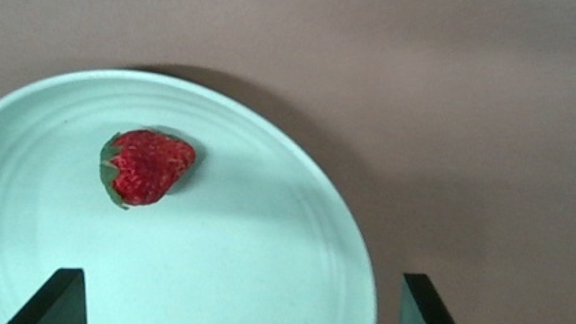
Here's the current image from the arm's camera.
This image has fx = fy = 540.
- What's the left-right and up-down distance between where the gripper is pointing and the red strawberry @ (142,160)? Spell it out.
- Left four centimetres, then up four centimetres
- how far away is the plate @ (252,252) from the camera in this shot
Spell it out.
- Twenty-four centimetres
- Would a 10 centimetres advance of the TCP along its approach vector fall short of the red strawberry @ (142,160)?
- No
